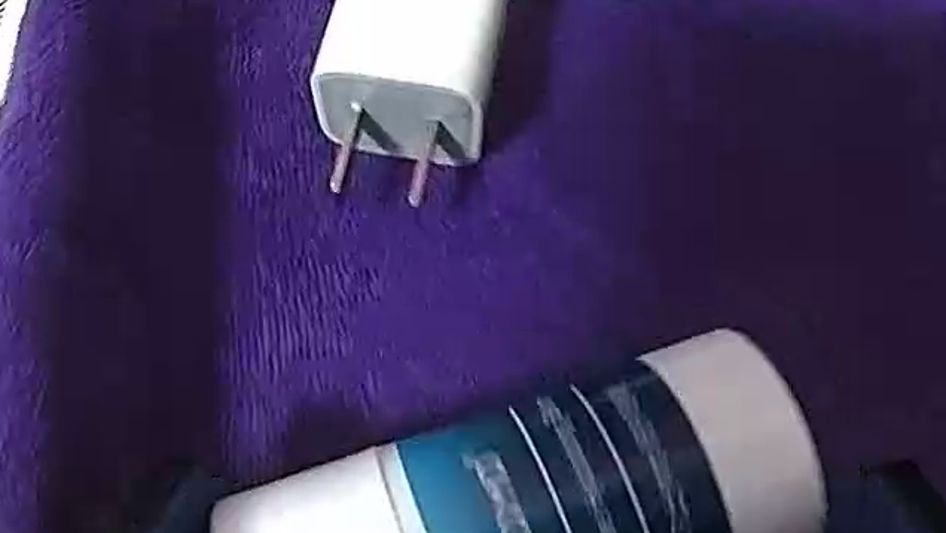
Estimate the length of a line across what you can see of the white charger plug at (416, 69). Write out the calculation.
Physical size ≈ 2.7 cm
Edges: (317, 53), (489, 82)
Size in the image = √((489 − 317)² + (82 − 53)²) = 174 px
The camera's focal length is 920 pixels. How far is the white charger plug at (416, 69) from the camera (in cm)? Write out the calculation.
Depth = focal length × physical size / size in the image = 920 × 2.7 / 174 = 14.3 cm
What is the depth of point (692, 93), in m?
0.17
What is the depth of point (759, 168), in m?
0.16
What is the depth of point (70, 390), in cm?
11.1
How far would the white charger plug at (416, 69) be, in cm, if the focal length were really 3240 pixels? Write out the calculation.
Depth = focal length × physical size / size in the image = 3240 × 2.7 / 174 = 50.3 cm
